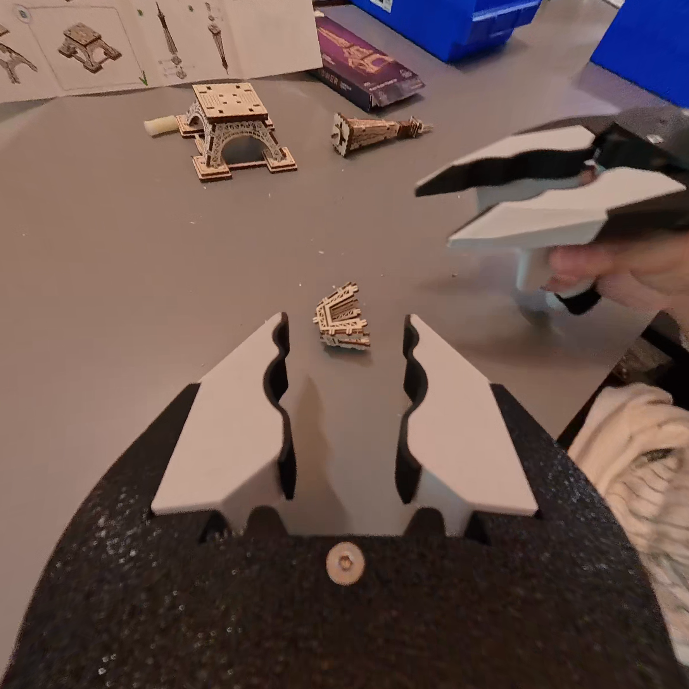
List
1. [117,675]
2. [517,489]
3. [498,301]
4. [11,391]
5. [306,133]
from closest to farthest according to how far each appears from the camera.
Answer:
[117,675], [517,489], [11,391], [498,301], [306,133]

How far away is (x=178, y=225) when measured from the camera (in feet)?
0.764

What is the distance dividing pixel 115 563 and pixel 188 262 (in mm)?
204

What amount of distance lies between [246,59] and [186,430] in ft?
1.336

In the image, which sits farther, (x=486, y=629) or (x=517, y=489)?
(x=517, y=489)

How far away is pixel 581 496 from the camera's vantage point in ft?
0.207

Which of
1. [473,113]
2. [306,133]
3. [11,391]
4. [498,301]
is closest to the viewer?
[11,391]

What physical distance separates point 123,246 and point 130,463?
20.2 centimetres

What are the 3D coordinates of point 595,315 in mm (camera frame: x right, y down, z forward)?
(214, -24, 264)

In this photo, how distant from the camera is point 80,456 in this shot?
156 millimetres

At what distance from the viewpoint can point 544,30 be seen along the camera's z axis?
58.2 cm

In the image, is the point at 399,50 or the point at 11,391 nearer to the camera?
the point at 11,391

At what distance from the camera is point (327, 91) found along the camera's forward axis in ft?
1.158

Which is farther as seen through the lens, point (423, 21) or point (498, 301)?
point (423, 21)

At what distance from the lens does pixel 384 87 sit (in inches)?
13.53

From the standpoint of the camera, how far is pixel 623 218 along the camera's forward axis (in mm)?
133

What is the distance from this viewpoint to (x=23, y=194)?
0.730ft

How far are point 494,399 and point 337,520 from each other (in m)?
0.116

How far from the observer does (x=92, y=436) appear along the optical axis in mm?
161

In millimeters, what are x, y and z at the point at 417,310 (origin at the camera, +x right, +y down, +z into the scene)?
(55, -25, 234)

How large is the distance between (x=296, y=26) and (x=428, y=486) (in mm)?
448

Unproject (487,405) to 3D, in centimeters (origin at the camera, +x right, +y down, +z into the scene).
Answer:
(3.9, 1.7, 8.5)

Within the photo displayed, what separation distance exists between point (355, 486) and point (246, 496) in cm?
11.9
